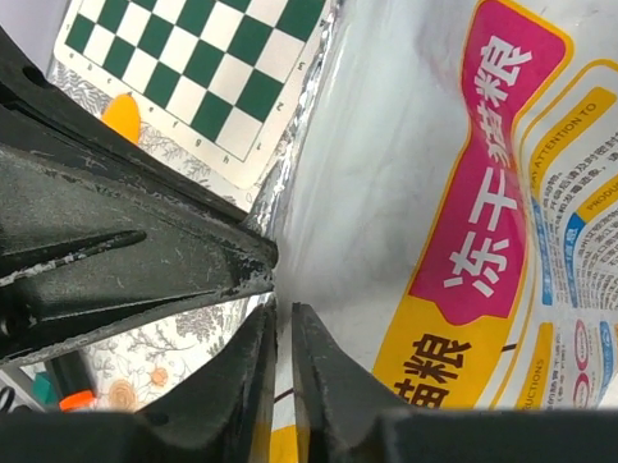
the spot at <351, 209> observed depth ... 13.6 cm
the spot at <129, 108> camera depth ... 55.4 cm
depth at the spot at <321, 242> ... 13.7 cm
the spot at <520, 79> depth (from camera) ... 15.3 cm
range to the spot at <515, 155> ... 16.3 cm
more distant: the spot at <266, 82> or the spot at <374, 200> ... the spot at <266, 82>
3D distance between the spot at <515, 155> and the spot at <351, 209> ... 5.9 cm
